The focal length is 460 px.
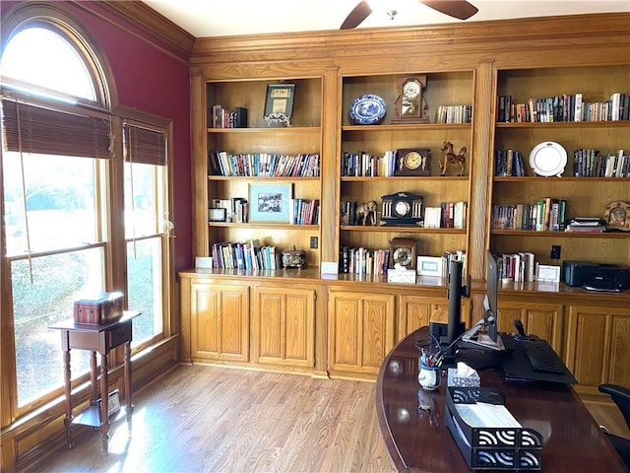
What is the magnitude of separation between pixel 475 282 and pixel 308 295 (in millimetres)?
1351

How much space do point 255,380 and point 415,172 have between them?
2.16 metres

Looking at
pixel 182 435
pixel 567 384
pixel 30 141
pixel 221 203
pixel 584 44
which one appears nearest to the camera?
pixel 567 384

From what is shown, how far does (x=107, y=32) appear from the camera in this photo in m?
3.03

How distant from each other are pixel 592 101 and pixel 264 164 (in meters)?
2.75

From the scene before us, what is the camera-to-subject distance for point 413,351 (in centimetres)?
223

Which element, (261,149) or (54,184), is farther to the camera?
(261,149)

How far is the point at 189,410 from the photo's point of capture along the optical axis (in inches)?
126

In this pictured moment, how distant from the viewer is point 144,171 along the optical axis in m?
3.57

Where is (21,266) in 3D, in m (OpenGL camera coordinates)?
(-1.57, -0.16, -2.46)

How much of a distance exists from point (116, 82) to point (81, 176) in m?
0.71

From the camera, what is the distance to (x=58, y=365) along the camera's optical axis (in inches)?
111

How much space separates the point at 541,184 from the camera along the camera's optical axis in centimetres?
383

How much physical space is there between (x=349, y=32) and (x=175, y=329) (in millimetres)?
2894

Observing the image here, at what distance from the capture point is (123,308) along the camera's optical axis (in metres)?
3.17

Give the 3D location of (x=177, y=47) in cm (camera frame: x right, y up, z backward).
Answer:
(-114, 157, -384)

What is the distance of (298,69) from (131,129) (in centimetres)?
149

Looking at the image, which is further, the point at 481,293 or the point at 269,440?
the point at 481,293

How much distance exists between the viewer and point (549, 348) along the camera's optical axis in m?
2.20

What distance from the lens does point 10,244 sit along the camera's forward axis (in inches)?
94.0

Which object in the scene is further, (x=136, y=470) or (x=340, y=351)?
(x=340, y=351)

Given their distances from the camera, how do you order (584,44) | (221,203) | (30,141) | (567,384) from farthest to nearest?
(221,203) > (584,44) > (30,141) > (567,384)

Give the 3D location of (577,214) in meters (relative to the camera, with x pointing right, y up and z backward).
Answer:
(2.16, 0.18, -3.80)
